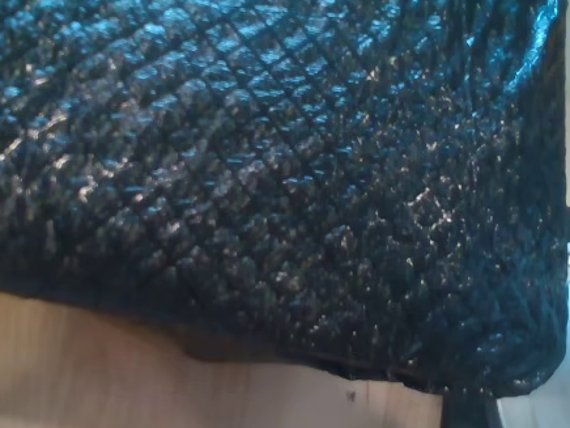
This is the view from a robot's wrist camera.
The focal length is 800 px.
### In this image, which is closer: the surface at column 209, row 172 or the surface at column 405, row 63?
The surface at column 209, row 172.

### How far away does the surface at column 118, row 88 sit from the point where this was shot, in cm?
Approx. 19.7 cm.

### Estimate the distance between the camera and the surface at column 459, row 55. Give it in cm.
Approx. 24.2 cm.

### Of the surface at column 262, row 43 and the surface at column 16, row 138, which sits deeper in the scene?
The surface at column 262, row 43.

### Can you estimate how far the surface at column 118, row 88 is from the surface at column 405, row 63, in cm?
Approx. 8.4 cm.

